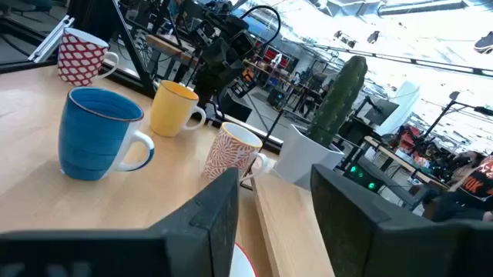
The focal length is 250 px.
Tell me the width of the cactus in the real world. Give it in m.
Answer:
Roughly 0.057 m.
how long is the cactus actually, not in the image
Give it in m.
Answer:
That's around 0.214 m.
